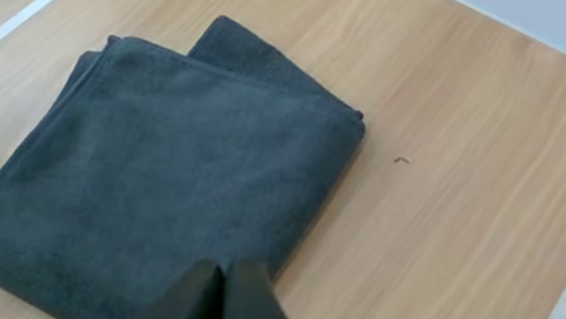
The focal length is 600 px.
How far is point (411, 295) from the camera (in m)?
0.345
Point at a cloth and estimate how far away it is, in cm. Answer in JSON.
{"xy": [169, 160], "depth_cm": 38.5}
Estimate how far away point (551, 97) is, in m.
0.416
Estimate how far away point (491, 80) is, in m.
0.425
